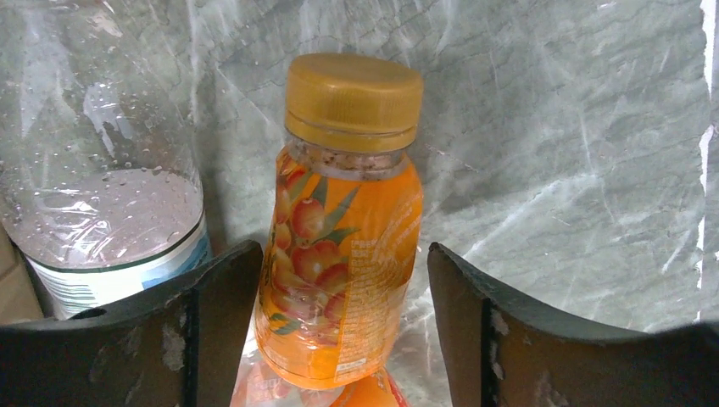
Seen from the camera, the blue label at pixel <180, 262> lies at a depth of 14.1 cm.
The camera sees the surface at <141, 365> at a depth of 6.8 cm.
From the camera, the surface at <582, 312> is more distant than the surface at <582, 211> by 3.3 cm.
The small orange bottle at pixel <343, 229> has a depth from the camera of 10.4 cm.
